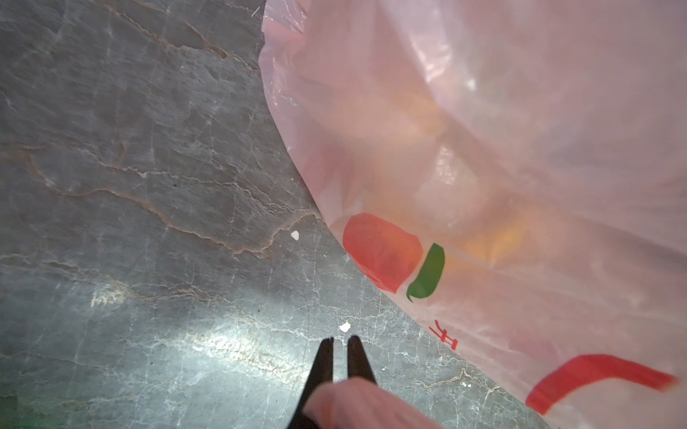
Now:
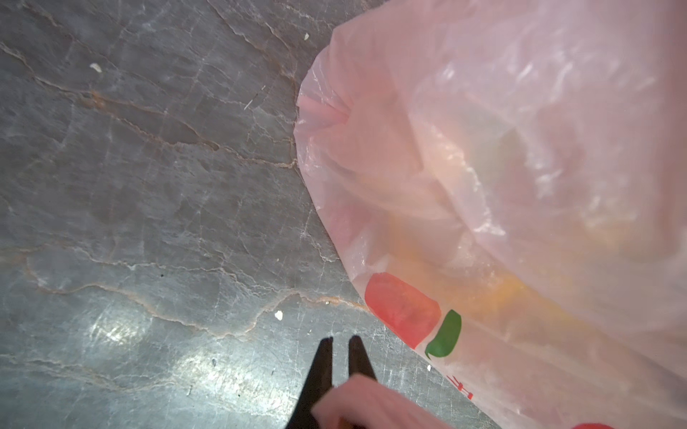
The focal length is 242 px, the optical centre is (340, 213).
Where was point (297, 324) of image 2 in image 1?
[313, 245]
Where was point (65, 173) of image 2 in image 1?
[64, 68]
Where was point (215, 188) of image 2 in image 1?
[225, 99]
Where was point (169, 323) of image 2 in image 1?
[185, 234]
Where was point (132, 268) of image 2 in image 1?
[143, 176]
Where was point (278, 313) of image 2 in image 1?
[294, 233]
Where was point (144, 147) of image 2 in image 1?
[147, 47]
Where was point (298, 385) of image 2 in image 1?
[316, 305]
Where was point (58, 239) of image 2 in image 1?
[62, 139]
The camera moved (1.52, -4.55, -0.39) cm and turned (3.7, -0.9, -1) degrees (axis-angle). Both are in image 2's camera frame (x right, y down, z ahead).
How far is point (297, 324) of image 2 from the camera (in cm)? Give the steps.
Match in image 1: (313, 245)
Lens distortion: small, but non-square pixels can throw off triangulation
Depth by eye ~ 18.5 cm
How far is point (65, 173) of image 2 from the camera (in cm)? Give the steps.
Match in image 1: (64, 68)
Lens distortion: small, but non-square pixels can throw off triangulation
Depth by eye ~ 14.1 cm
